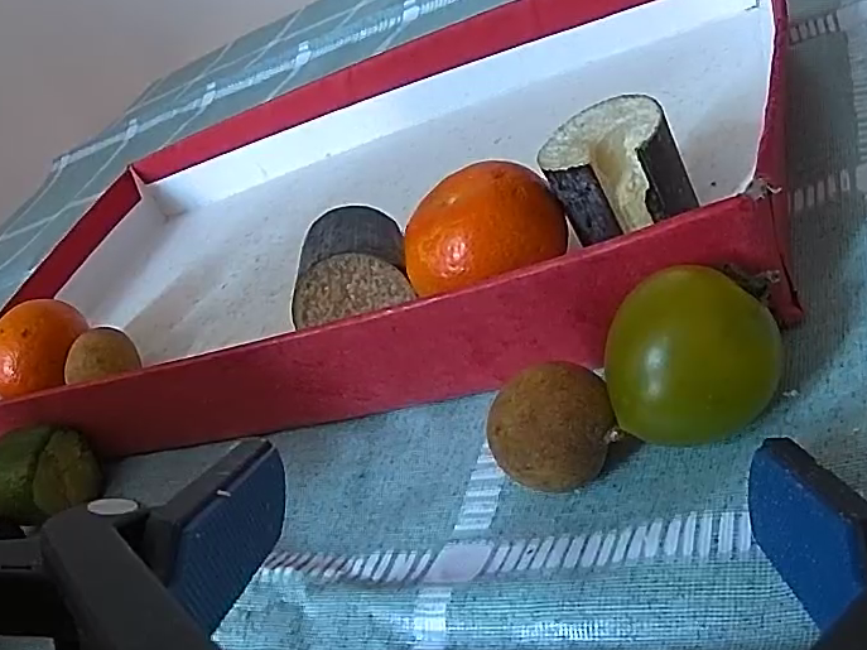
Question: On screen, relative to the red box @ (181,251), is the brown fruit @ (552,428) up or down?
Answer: down

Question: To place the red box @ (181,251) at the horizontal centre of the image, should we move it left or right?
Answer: right

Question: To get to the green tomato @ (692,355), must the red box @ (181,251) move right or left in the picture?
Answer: right

